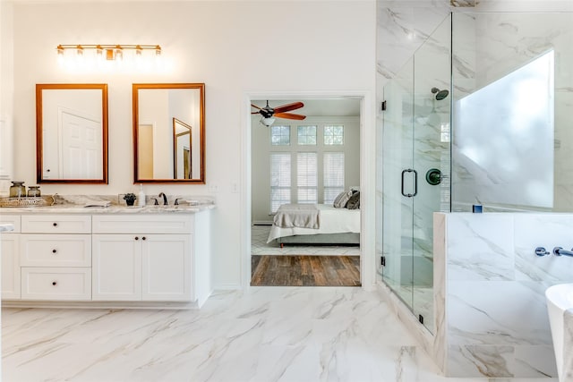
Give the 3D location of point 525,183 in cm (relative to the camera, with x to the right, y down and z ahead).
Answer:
(154, -5, 206)

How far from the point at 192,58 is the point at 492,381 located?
341cm

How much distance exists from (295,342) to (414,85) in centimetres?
216

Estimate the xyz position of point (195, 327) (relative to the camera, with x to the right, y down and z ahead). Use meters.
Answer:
(-0.66, 1.00, 2.35)

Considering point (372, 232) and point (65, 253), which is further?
point (372, 232)

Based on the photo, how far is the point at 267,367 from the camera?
1.84 meters

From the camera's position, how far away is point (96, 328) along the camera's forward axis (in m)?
2.33

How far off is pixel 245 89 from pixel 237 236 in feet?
4.80

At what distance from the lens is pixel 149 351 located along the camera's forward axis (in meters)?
2.01

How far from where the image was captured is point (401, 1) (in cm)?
314

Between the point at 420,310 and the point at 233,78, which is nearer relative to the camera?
the point at 420,310

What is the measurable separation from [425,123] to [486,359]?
1563mm

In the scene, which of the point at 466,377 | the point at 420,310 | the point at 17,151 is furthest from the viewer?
the point at 17,151

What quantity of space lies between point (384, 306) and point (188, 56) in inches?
117

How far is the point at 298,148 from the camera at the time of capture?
7887 millimetres

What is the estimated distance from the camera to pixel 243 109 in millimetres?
3164

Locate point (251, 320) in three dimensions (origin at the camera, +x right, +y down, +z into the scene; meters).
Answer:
(-0.27, 1.00, 2.46)

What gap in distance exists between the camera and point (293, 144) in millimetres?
7887

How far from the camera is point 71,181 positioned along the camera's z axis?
10.3ft

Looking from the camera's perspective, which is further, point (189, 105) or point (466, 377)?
point (189, 105)

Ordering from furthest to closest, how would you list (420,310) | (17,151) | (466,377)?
(17,151)
(420,310)
(466,377)

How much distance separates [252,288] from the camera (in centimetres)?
321

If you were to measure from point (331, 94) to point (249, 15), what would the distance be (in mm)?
1111
